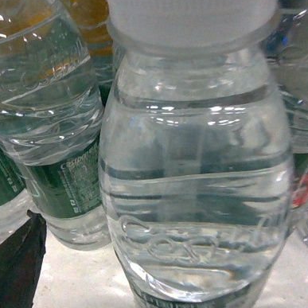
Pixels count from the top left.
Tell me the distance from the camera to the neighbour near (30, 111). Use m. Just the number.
0.15
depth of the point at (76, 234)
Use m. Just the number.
0.23
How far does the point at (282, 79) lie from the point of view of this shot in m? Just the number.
0.14
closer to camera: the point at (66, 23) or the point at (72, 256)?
point at (66, 23)
